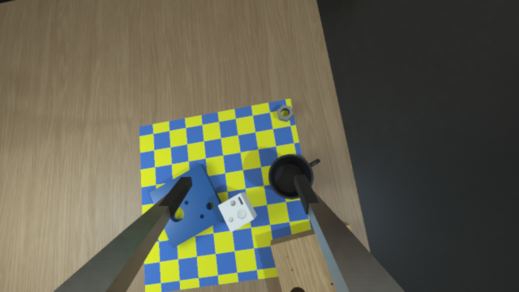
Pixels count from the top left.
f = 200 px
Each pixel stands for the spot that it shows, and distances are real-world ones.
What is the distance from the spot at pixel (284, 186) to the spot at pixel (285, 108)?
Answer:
around 206 millimetres
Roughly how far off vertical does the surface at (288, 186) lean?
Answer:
around 90 deg
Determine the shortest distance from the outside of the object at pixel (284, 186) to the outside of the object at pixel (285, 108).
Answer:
around 107 millimetres
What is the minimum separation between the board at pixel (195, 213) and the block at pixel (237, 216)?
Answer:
around 7 millimetres
